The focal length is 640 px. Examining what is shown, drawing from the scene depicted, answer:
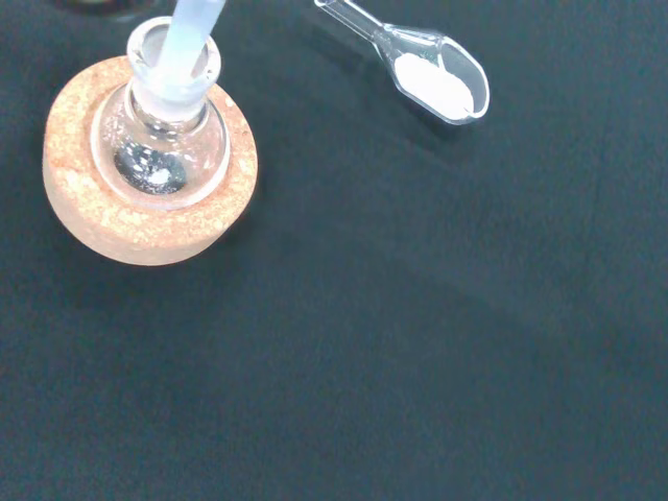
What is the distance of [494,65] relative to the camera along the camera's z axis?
14.94 inches

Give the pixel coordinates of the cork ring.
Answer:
(103, 213)

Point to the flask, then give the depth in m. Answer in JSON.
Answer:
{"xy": [166, 135], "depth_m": 0.226}

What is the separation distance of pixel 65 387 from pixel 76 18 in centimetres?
15.4

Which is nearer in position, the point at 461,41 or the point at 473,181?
the point at 473,181

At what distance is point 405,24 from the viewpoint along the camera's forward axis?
35.6 centimetres

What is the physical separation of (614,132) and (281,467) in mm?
299

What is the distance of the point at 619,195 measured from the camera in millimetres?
399

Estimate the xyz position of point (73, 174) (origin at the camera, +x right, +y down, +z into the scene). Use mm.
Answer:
(-93, -27, 226)

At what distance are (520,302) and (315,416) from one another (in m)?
0.134

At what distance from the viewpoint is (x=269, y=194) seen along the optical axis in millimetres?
293

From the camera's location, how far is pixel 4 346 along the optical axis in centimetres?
23.1

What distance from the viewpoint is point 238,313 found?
0.272 metres

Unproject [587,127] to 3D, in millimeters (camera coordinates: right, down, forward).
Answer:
(156, -77, 402)

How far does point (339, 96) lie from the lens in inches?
12.75

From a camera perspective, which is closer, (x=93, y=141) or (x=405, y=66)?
(x=93, y=141)

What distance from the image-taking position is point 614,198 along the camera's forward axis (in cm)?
39.6

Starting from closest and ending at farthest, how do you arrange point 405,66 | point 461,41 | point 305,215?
1. point 305,215
2. point 405,66
3. point 461,41
